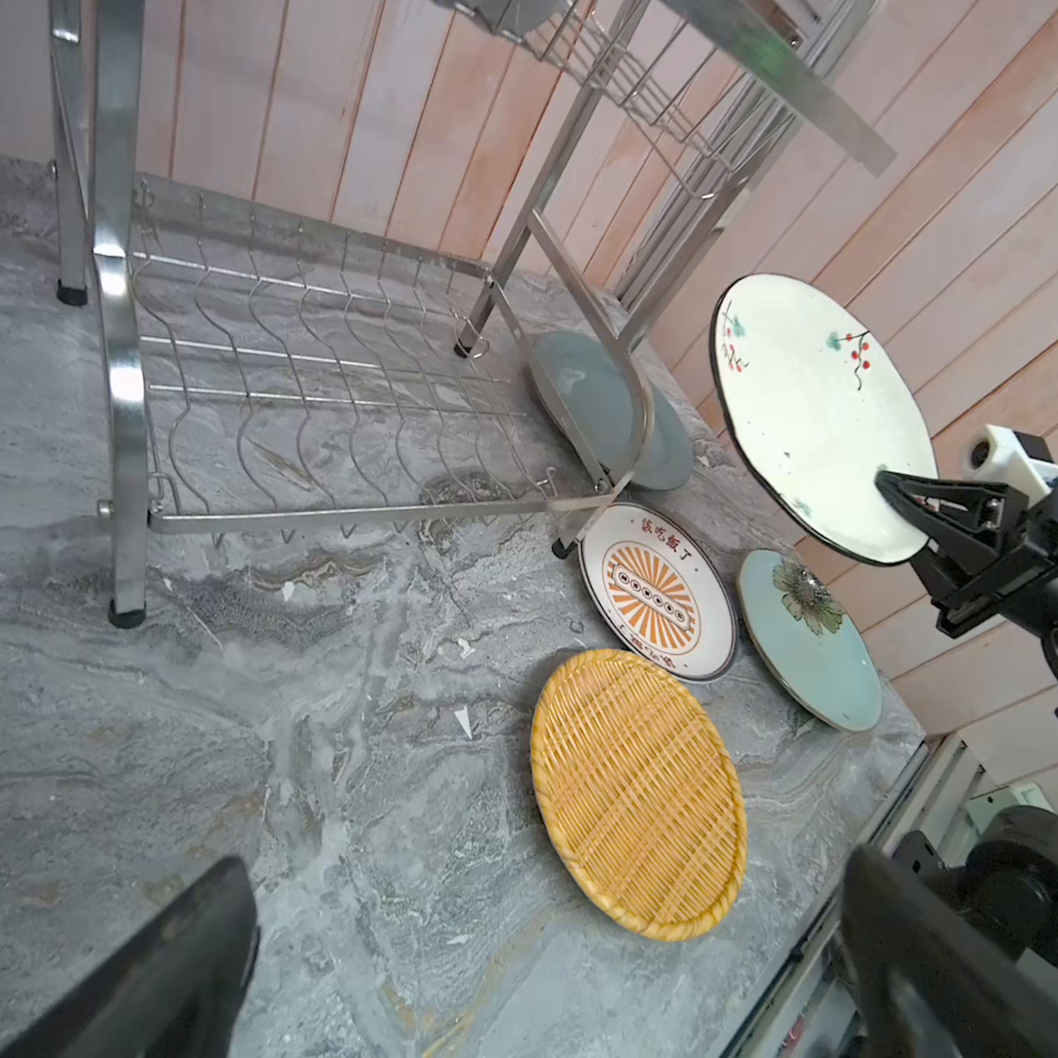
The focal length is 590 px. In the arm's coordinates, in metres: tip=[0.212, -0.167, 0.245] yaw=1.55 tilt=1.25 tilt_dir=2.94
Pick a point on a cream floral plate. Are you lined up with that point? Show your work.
Cream floral plate: pixel (815, 413)
Where the gripper would land if lowered straight down: (258, 1037)
Gap right in the picture ≈ 0.246 m
Gap up in the picture ≈ 0.325 m
Picture right, in the arm's axes = (cos(yaw), sin(yaw)) = (cos(1.55), sin(1.55)) = (0.021, 1.000)
Picture up, in the arm's axes = (-sin(yaw), cos(yaw)) = (-1.000, 0.021)
Move = gap right * picture right + gap up * picture up = 0.246 * (0.021, 1.000) + 0.325 * (-1.000, 0.021) = (-0.320, 0.253) m
Goal = tip + move = (0.212, -0.167) + (-0.320, 0.253) = (-0.108, 0.086) m
Length of the move = sqrt((-0.320)^2 + 0.253^2) = 0.408 m
Lined up (within 0.02 m)? 0.408 >= 0.02, so no
